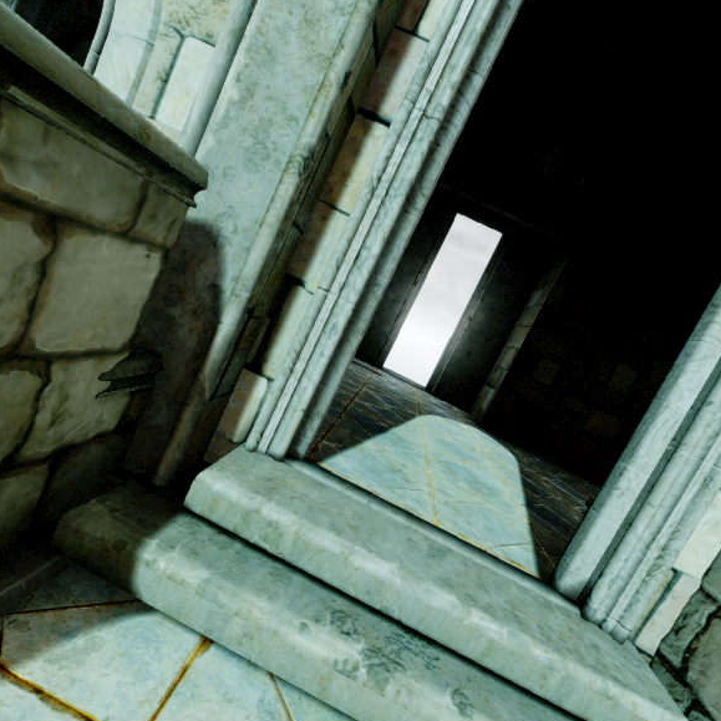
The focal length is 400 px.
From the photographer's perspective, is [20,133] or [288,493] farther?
[288,493]

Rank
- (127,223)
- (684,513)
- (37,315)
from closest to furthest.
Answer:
1. (37,315)
2. (127,223)
3. (684,513)

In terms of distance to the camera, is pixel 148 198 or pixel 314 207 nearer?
pixel 148 198

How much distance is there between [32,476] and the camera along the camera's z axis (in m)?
1.38

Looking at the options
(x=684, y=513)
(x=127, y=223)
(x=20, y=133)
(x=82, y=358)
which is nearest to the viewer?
(x=20, y=133)

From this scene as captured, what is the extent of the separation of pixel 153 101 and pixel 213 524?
7.15ft

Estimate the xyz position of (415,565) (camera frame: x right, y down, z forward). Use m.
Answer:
(0.25, 0.93, 1.80)

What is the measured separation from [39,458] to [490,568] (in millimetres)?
2057

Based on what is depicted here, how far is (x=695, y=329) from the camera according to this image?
209cm

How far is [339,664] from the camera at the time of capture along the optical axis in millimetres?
1411

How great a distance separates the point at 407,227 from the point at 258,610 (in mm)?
1858

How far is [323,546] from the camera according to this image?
66.7 inches

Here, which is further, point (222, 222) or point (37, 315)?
point (222, 222)

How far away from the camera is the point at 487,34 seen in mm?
2004

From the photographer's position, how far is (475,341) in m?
8.51

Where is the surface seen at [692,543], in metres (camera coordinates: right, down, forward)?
(1.66, 0.92, 1.97)

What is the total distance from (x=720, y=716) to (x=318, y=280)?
261cm

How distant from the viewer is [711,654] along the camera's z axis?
177 cm

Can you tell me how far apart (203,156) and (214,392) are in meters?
1.07

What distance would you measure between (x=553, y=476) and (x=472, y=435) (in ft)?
4.44

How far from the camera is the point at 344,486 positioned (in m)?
2.21

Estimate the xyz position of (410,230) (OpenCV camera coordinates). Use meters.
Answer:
(0.27, -0.69, 2.13)

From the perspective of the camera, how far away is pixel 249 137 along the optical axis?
1717 millimetres
